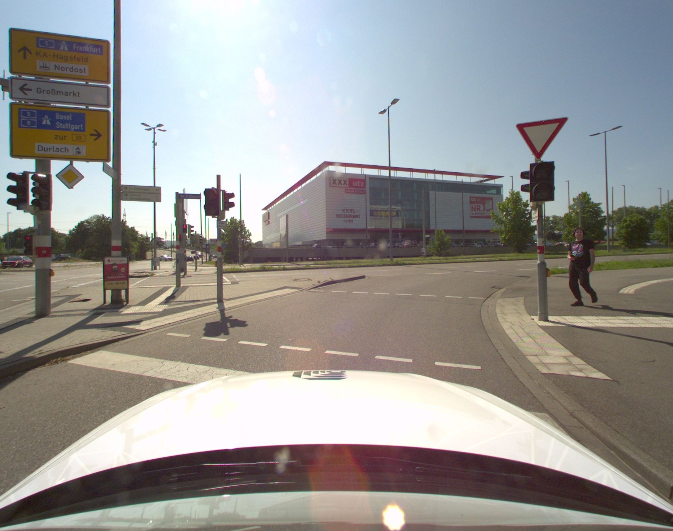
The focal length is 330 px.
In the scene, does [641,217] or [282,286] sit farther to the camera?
[641,217]

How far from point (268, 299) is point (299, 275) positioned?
6.78 metres

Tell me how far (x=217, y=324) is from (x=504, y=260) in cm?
2656

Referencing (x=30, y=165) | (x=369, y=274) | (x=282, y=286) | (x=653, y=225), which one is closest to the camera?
(x=30, y=165)

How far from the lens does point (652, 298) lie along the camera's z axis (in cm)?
818

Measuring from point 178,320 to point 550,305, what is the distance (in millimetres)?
8411

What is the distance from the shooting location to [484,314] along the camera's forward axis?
7.45 metres

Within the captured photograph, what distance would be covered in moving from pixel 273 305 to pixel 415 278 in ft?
25.9

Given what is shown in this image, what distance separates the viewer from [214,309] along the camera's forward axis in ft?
25.7

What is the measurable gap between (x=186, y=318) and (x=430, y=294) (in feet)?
22.6

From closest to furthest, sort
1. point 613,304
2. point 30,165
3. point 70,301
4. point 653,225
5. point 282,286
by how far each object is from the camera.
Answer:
point 30,165 < point 613,304 < point 70,301 < point 282,286 < point 653,225

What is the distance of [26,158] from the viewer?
665cm

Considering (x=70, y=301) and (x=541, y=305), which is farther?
(x=70, y=301)

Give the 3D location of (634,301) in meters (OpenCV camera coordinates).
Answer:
(6.67, 0.78, 7.88)

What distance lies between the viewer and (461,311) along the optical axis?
7.85 meters

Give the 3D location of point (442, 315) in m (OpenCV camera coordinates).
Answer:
(2.29, 1.06, 7.36)

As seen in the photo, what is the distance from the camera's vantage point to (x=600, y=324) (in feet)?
20.3

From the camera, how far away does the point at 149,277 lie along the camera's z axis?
18459 mm

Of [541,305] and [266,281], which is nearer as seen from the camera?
[541,305]

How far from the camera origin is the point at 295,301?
9.08 metres

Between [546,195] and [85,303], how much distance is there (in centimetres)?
1134

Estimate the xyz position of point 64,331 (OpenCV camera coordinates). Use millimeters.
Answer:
(-4852, 1167, 5545)

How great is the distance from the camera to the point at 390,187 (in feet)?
82.4
